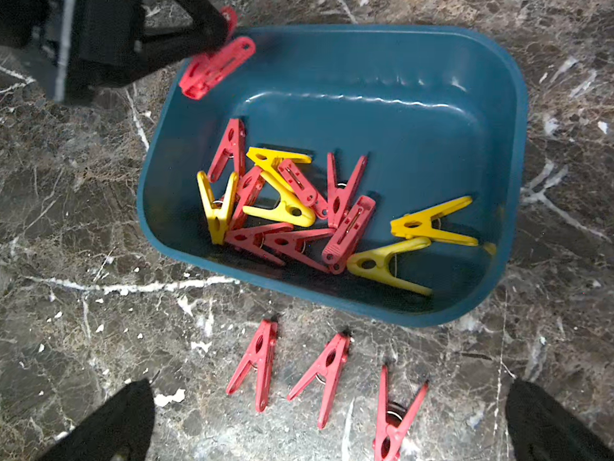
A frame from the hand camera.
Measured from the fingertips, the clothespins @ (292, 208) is 18.9 cm away.
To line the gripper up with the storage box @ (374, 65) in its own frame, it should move 3.2 cm right and 4.9 cm up.
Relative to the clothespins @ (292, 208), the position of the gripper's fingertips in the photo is lower.
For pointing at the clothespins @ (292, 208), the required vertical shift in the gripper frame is down.
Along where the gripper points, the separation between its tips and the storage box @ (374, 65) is 20.8 cm.
